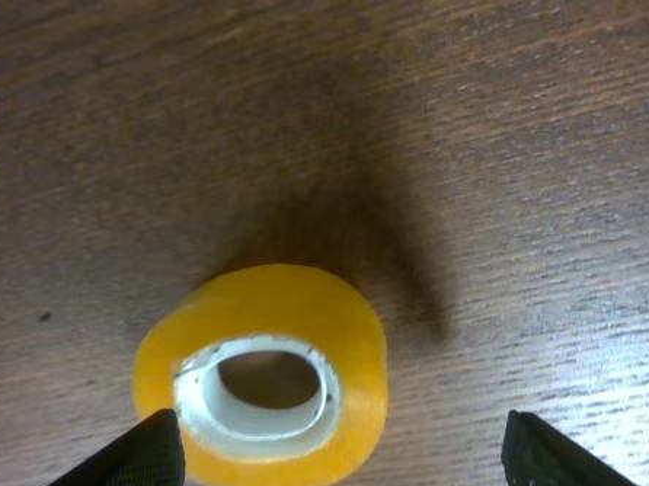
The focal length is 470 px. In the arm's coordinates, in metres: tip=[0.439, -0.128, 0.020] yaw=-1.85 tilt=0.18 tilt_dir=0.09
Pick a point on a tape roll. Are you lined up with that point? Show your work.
Tape roll: pixel (281, 307)
Where the gripper would land: (348, 410)
Gap right in the picture ≈ -0.015 m
Gap up in the picture ≈ 0.023 m
Picture right, in the arm's axes = (cos(yaw), sin(yaw)) = (cos(-1.85), sin(-1.85)) = (-0.276, -0.961)
Picture up, in the arm's axes = (-sin(yaw), cos(yaw)) = (0.961, -0.276)
Move = gap right × picture right + gap up × picture up = -0.015 × (-0.276, -0.961) + 0.023 × (0.961, -0.276) = (0.026, 0.008) m
Target = tip + move = (0.439, -0.128) + (0.026, 0.008) = (0.465, -0.120) m
Distance to move = √(0.026² + 0.008²) = 0.027 m
Lined up (within 0.02 m)? 0.027 ≥ 0.02, so no
